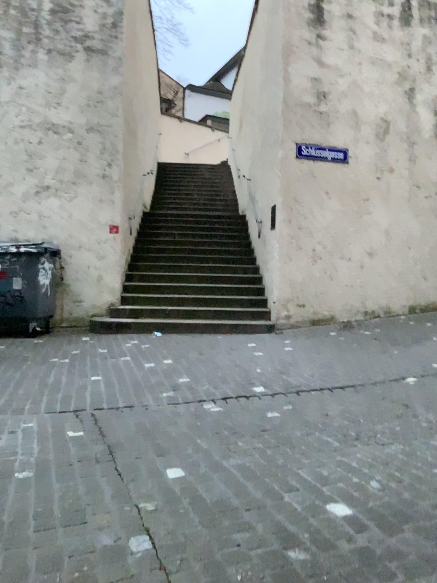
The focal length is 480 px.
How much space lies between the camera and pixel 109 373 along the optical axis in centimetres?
490

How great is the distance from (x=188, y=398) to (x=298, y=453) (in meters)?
1.47

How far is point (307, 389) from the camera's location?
4.49 metres

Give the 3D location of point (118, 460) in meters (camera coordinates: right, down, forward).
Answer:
(-0.55, 0.96, 2.67)

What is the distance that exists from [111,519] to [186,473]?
0.57 meters

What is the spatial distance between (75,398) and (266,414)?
1578mm

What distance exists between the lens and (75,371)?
16.2ft

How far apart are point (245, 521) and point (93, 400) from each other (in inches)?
88.5

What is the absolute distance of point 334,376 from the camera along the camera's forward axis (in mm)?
4957

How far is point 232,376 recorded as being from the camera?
4.96 metres

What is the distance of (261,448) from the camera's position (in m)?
2.91

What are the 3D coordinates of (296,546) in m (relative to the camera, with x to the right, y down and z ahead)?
(0.30, 0.99, 1.83)

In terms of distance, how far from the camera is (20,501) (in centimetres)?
215

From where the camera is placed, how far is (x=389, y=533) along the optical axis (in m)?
1.95

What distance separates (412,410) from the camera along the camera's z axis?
375cm

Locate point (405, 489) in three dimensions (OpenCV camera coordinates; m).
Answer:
(0.91, 0.99, 2.34)

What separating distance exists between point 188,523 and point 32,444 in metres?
1.38
